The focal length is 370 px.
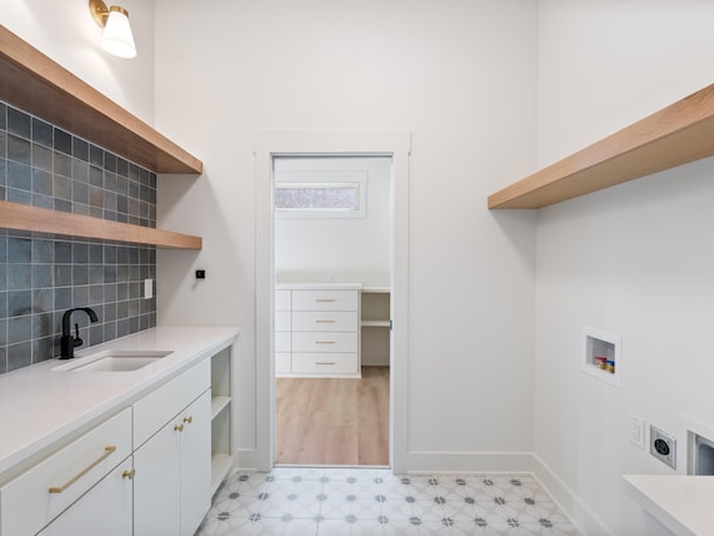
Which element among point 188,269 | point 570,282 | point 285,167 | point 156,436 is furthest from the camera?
point 285,167

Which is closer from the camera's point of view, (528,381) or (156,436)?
(156,436)

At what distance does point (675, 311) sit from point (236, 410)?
7.08 ft

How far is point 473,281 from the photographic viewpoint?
227cm

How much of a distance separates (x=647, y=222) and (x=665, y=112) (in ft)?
1.95

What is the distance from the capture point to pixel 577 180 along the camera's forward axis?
1515 millimetres

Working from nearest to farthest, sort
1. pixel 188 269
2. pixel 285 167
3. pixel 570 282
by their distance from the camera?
pixel 570 282
pixel 188 269
pixel 285 167

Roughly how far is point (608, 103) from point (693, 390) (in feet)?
3.91

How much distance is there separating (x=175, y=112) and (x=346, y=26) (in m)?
1.15

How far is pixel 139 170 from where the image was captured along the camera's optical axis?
2116 millimetres

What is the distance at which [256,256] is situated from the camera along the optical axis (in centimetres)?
226

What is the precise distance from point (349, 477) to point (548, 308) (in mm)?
1515

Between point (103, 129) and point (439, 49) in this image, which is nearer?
point (103, 129)

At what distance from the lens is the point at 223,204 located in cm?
226

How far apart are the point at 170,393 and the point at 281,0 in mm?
2251

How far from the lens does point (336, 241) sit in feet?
15.2

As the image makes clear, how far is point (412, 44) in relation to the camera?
2249 millimetres

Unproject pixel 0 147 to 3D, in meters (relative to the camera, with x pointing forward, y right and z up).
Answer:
(1.28, -1.25, 0.42)

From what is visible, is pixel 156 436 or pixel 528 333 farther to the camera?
pixel 528 333

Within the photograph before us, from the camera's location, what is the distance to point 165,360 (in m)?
1.51

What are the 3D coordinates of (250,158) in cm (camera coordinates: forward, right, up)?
(225, -65, 66)

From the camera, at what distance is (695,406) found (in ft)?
4.09

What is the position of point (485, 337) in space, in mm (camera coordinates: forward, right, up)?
(2278, 772, -418)
